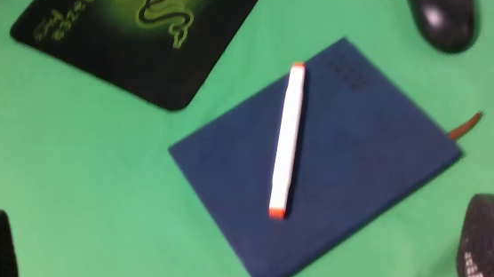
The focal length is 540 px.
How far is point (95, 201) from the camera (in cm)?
51.2
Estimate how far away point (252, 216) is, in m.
0.47
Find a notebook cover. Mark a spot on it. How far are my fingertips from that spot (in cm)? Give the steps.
Where the fingertips would meet: pixel (229, 241), depth ~ 12.4 cm
Notebook cover: pixel (370, 147), depth ~ 47.9 cm
Ahead = object depth - fingertip depth = 47.9 - 12.4 = 35.5 cm
Right of the fingertips ~ 13.5 cm
Down from the fingertips ~ 0.3 cm
Distance = sqrt(ahead**2 + right**2 + down**2) = sqrt(35.5**2 + 13.5**2 + 0.3**2) = 38.0 cm
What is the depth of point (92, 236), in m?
0.49
